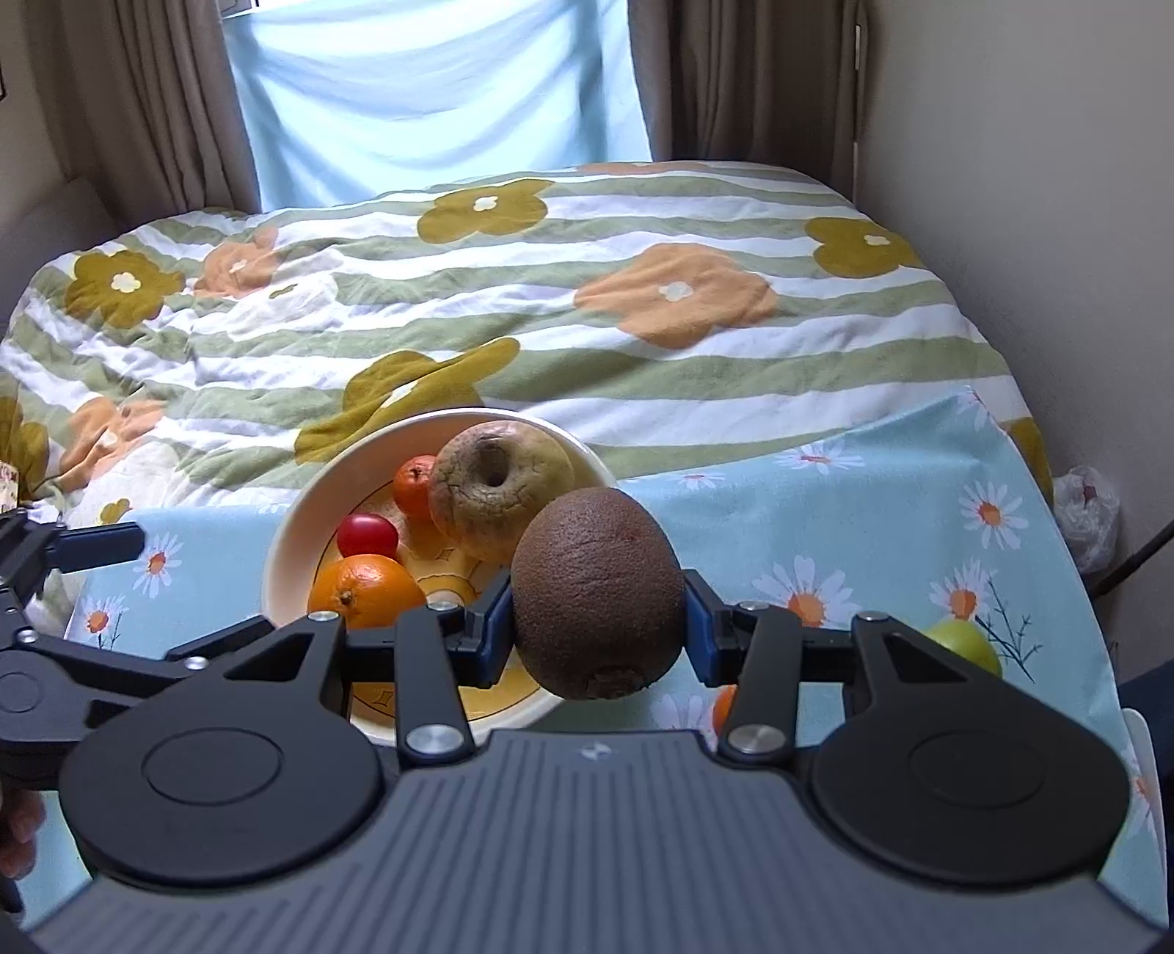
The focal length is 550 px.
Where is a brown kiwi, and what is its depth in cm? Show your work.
Position in the image: (599, 595)
Endpoints: (513, 599), (684, 588)
Span in the image = sqrt((684 - 513)^2 + (599 - 588)^2) = 171 px
Real span ≈ 3.9 cm
Distance = focal length * real span / span in the image = 550 * 3.9 / 171 = 12.5 cm
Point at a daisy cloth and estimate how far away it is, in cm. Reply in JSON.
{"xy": [881, 514], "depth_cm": 29.3}
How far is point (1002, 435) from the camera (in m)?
0.306
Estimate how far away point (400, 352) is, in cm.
73.0
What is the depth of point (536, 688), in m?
0.234
